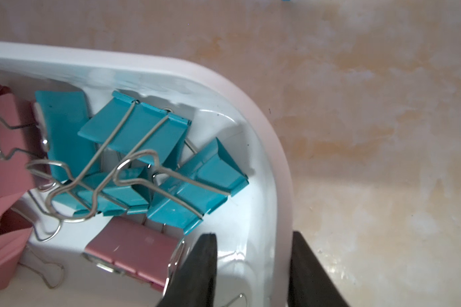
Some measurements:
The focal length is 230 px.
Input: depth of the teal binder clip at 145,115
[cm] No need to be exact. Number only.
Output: 13
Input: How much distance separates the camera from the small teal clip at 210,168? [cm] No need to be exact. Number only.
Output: 13
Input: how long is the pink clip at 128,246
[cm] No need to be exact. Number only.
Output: 5
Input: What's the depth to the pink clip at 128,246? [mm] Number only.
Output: 139
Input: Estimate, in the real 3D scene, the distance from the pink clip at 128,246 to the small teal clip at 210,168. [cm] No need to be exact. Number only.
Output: 7
